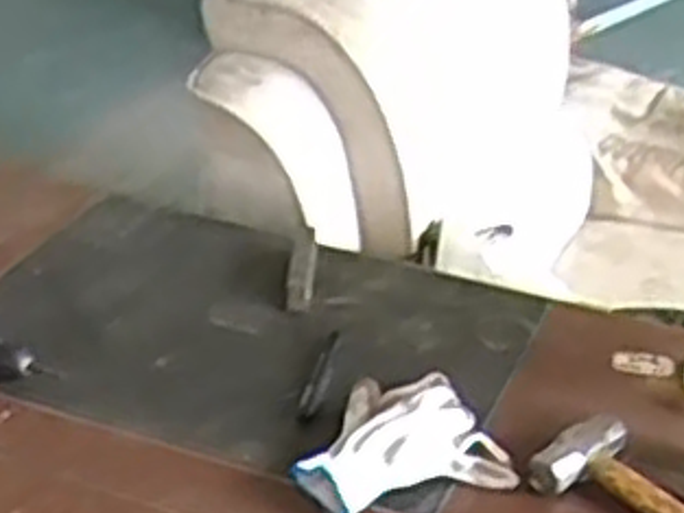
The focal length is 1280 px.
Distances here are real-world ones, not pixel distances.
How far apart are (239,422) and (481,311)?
28.7cm

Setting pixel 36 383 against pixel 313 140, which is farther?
pixel 313 140

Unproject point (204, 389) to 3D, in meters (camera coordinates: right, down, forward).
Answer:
(-0.144, 0.140, 1.346)

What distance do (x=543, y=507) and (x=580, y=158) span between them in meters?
1.32

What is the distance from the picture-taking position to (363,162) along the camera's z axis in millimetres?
1734

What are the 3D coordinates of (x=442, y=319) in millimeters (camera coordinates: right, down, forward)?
(109, 69, 1390)

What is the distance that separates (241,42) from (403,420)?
0.75m

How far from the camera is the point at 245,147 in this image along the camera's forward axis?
1654mm

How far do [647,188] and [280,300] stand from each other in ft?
3.67

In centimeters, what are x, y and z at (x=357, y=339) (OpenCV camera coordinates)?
(1.6, 8.4, 129.1)

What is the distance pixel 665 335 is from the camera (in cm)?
132.4

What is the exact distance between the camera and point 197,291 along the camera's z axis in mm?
1422

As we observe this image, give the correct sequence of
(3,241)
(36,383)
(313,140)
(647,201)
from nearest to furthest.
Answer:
1. (36,383)
2. (3,241)
3. (313,140)
4. (647,201)

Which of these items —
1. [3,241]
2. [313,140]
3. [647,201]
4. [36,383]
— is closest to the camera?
[36,383]

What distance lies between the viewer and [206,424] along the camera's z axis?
1.32 m

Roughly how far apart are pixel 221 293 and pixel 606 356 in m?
0.42

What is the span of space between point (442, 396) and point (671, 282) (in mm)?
1131

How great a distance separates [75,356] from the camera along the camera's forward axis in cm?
139.2

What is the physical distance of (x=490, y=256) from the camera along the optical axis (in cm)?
169.9

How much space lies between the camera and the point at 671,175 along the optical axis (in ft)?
7.51

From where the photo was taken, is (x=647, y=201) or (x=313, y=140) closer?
(x=313, y=140)

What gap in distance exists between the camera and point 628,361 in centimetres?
131.0
